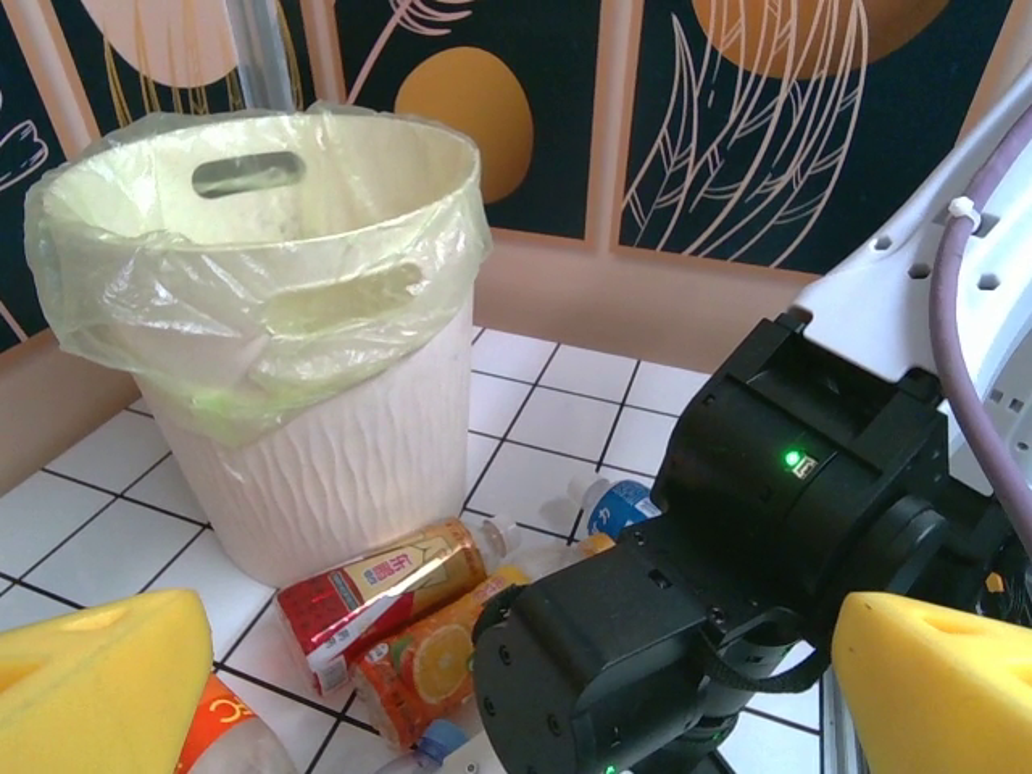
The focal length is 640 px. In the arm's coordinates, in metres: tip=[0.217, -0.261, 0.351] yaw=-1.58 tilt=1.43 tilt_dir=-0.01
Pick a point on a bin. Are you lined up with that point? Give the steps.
Bin: pixel (274, 266)
Where the gripper would land if lowered vertically: below the image
Gap right in the image: about -0.119 m
Gap up in the image: about 0.235 m
Image right, in the arm's axes = (cos(yaw), sin(yaw)) = (cos(-1.58), sin(-1.58)) = (-0.009, -1.000)
Image up, in the arm's axes = (-sin(yaw), cos(yaw)) = (1.000, -0.009)
Move = gap right * image right + gap up * image up = -0.119 * (-0.009, -1.000) + 0.235 * (1.000, -0.009) = (0.236, 0.117) m
Target = tip + move = (0.217, -0.261) + (0.236, 0.117) = (0.453, -0.144) m
Length of the move = sqrt(0.236^2 + 0.117^2) = 0.263 m
Lined up (within 0.02 m)? 0.263 >= 0.02, so no
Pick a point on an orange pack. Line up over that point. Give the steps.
Orange pack: pixel (413, 678)
Where the gripper would land if lowered vertically: below the image
Gap right in the image: about -0.062 m
Gap up in the image: about 0.158 m
Image right, in the arm's axes = (cos(yaw), sin(yaw)) = (cos(-1.58), sin(-1.58)) = (-0.009, -1.000)
Image up, in the arm's axes = (-sin(yaw), cos(yaw)) = (1.000, -0.009)
Move = gap right * image right + gap up * image up = -0.062 * (-0.009, -1.000) + 0.158 * (1.000, -0.009) = (0.159, 0.061) m
Target = tip + move = (0.217, -0.261) + (0.159, 0.061) = (0.376, -0.200) m
Length of the move = sqrt(0.159^2 + 0.061^2) = 0.170 m
Lined up to begin with (within 0.02 m)? 0.170 >= 0.02, so no
